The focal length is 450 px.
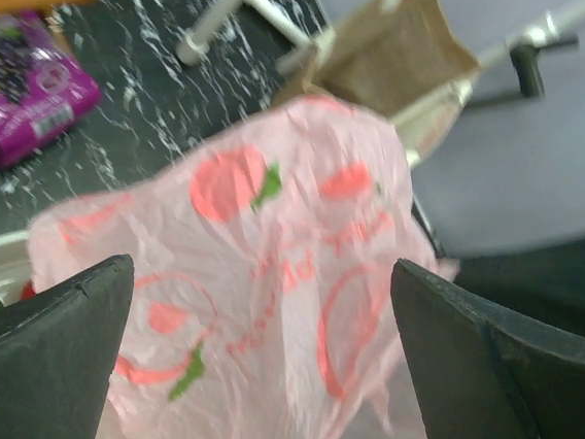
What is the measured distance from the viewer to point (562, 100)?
0.71 meters

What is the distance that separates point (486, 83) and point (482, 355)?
77.7 centimetres

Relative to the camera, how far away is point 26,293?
443 mm

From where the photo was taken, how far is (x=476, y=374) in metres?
0.09

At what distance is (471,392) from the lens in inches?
3.69

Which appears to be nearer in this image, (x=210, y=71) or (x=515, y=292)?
(x=515, y=292)

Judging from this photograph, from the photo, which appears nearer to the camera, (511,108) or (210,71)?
(210,71)

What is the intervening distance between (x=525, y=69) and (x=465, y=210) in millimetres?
336

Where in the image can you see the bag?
[271, 261]

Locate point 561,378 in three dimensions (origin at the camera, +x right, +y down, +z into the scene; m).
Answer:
(0.039, 0.023, 0.066)

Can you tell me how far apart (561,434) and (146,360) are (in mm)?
228

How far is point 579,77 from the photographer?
0.68m

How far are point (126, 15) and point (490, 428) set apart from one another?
2.284 feet

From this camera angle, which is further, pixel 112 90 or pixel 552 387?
pixel 112 90

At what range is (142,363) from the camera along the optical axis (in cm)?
25.2

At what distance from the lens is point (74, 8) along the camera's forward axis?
0.58 meters

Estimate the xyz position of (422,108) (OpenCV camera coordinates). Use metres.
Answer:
(0.184, -0.158, 0.642)

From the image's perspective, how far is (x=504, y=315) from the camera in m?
0.10
